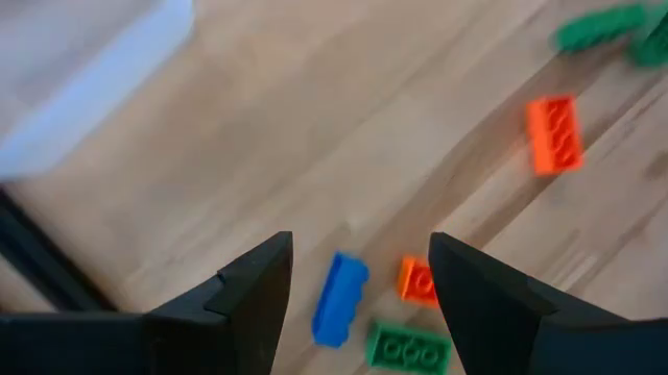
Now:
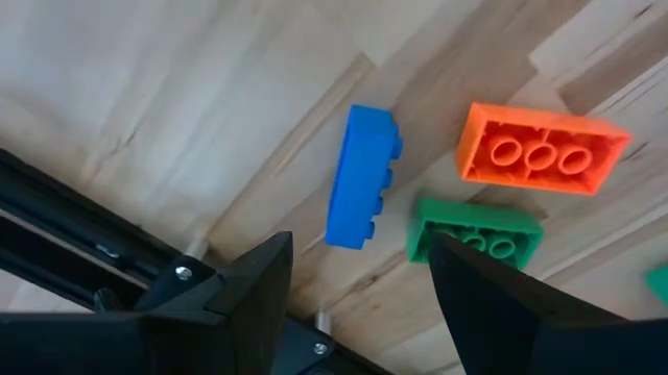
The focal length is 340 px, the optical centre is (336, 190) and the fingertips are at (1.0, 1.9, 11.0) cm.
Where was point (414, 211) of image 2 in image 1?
[370, 331]
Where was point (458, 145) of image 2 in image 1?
[397, 281]
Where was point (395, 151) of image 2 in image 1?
[365, 277]
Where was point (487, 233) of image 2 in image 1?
[420, 343]
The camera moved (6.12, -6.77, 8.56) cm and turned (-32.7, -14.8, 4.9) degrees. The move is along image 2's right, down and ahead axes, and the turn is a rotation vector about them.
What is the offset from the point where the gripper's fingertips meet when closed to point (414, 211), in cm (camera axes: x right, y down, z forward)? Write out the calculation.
In image 1: (370, 331)
Lens distortion: small
Without the rotation = (370, 331) rotated by (32.7, 14.8, -4.9) degrees = (464, 123)
Parallax in y = 123 - 211 = -88 px
Pixels from centre = 123 - 190 = -67 px
Depth = (focal length * move down - pixels from centre * move ahead) / parallax = (340 * (-6.77) - (-67) * 8.56) / (-88) = (-2301.8 - (-573.52)) / (-88) = -1728.28 / (-88) = 19.6 cm
Right of the camera = (x - centre x) * depth / focal length = (414 - 336) * 19.6 / 340 = 4.5 cm
Down from the camera = (y - centre y) * depth / focal length = (211 - 190) * 19.6 / 340 = 1.2 cm
From the fingertips = (right, down, depth) - fingertips = (4.5, 1.2, 19.6) - (1.0, 1.9, 11.0) = (3.5, -0.7, 8.6) cm
Between the fingers? no
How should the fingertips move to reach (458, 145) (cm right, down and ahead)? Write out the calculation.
In image 1: (397, 281)
Lens distortion: small
Without the rotation = (397, 281) rotated by (32.7, 14.8, -4.9) degrees = (498, 69)
Parallax in y = 69 - 145 = -76 px
Pixels from centre = 69 - 190 = -121 px
Depth = (focal length * move down - pixels from centre * move ahead) / parallax = (340 * (-6.77) - (-121) * 8.56) / (-76) = (-2301.8 - (-1035.76)) / (-76) = -1266.04 / (-76) = 16.7 cm
Right of the camera = (x - centre x) * depth / focal length = (458 - 336) * 16.7 / 340 = 6.0 cm
Down from the camera = (y - centre y) * depth / focal length = (145 - 190) * 16.7 / 340 = -2.2 cm
From the fingertips = (right, down, depth) - fingertips = (6.0, -2.2, 16.7) - (1.0, 1.9, 11.0) = (5.0, -4.1, 5.7) cm
Between the fingers? no
